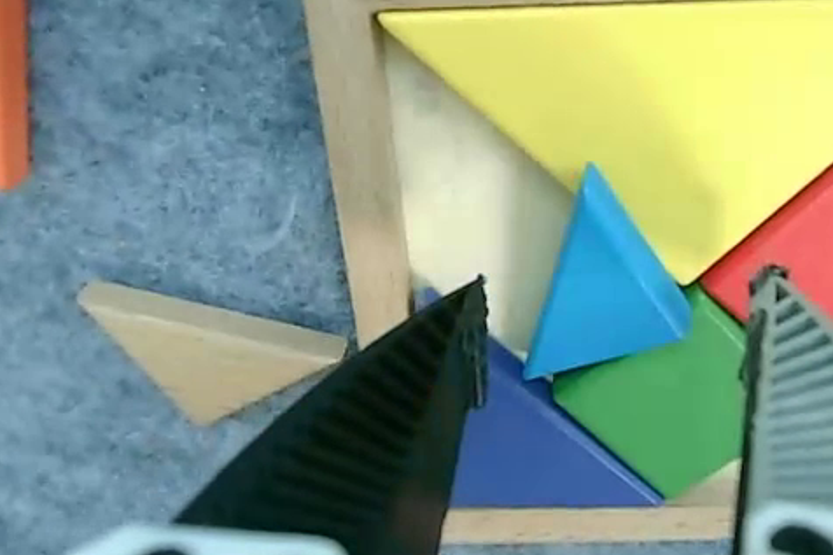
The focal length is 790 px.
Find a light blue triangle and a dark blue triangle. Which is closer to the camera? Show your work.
Light blue triangle: at (604, 284), depth ≈ 13.2 cm
Dark blue triangle: at (534, 454), depth ≈ 15.3 cm
Depths: 13.2 < 15.3
Closer to the camera: light blue triangle
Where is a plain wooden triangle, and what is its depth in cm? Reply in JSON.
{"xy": [202, 337], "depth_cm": 14.4}
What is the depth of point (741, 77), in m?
0.122
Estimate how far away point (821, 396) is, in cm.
9.4
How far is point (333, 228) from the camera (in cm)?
14.5
